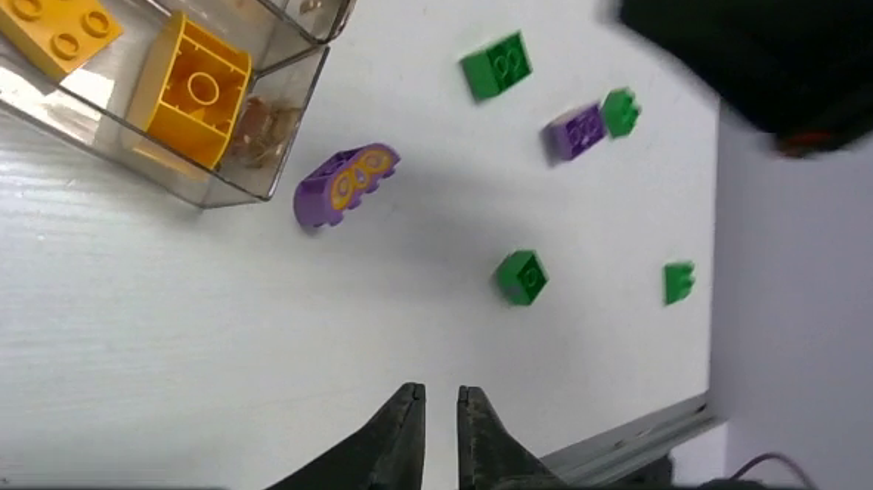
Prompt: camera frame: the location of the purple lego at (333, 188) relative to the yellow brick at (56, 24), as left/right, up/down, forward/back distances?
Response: right 0.089 m, down 0.043 m, forward 0.085 m

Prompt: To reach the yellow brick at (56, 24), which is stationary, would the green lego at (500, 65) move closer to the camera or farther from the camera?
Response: closer

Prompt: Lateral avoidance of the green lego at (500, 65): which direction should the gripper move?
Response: left

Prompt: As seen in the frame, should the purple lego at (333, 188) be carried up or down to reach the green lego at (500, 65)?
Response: up

